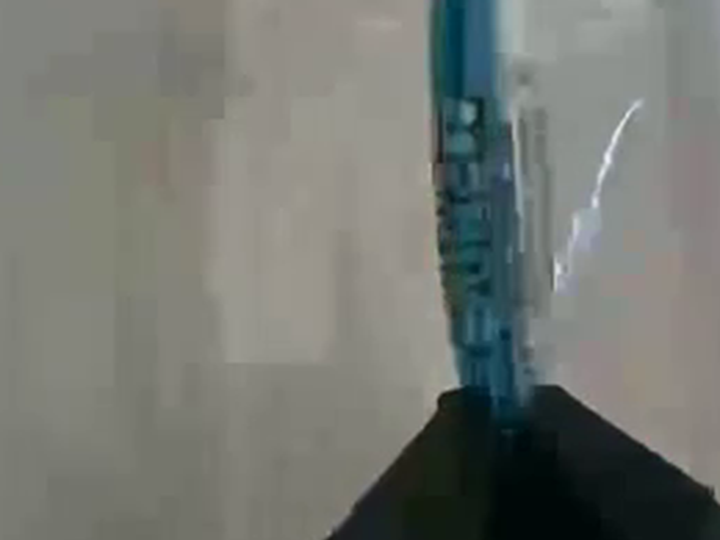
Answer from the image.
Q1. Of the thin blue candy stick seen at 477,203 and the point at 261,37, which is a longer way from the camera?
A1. point at 261,37

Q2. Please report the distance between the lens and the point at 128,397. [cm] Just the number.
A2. 15.8

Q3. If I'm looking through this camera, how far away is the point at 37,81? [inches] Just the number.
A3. 6.6

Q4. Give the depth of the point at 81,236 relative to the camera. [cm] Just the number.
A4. 16.3

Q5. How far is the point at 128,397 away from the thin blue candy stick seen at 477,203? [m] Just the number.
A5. 0.087

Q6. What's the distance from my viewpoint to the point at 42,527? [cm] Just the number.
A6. 15.2

